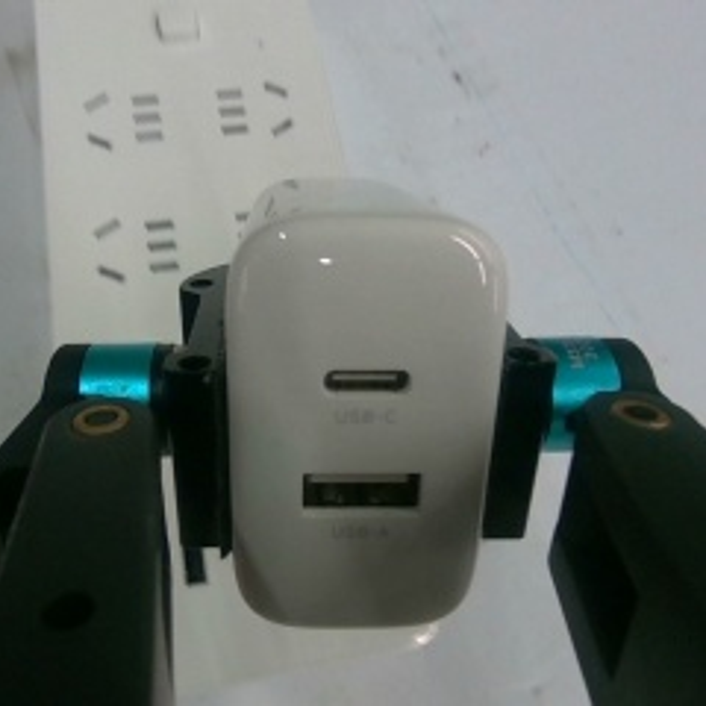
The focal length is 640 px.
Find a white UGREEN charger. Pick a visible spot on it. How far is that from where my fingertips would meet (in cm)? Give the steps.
Where the fingertips would meet: at (332, 389), depth ~ 11.2 cm
White UGREEN charger: at (366, 289), depth ~ 7.7 cm
Ahead = object depth - fingertip depth = 7.7 - 11.2 = -3.5 cm
Right of the fingertips ~ 0.1 cm
Down from the fingertips ~ -1.4 cm
Straight-line distance = sqrt(ahead**2 + right**2 + down**2) = sqrt((-3.5)**2 + 0.1**2 + (-1.4)**2) = 3.8 cm
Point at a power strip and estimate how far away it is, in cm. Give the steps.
Pixel: (183, 95)
Opposite edges: (44, 173), (341, 158)
Apparent size = sqrt((341 - 44)**2 + (173 - 158)**2) = 297 px
Real size ~ 8.5 cm
Depth = focal length * real size / apparent size = 640 * 8.5 / 297 = 18.3 cm
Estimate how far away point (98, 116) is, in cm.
18.7
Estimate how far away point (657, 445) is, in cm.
6.9
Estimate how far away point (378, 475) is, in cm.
8.3
